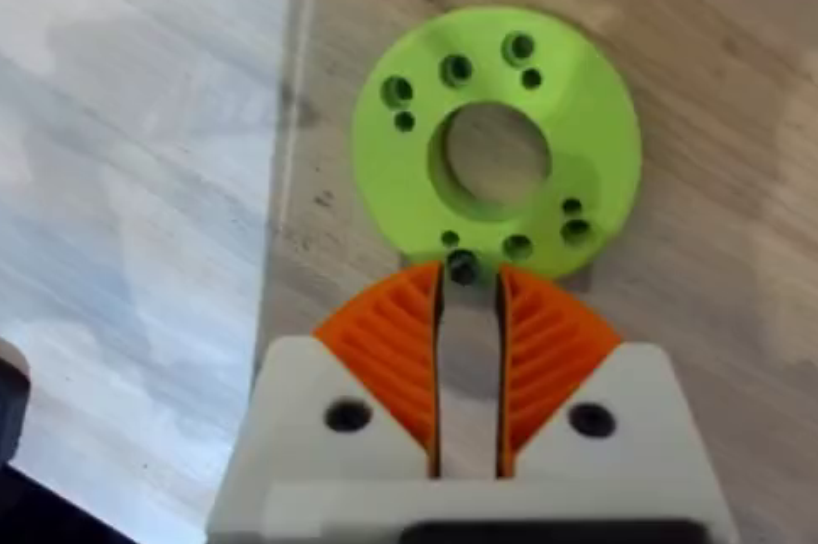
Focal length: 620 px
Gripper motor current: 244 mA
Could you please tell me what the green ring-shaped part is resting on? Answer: A wood-grain surface
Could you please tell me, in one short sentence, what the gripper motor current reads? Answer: The gripper motor current reads 244 mA.
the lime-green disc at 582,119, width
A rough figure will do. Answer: 0.09 m, roughly.
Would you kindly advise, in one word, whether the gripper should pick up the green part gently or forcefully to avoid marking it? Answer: Gently
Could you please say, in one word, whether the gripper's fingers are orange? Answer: Yes
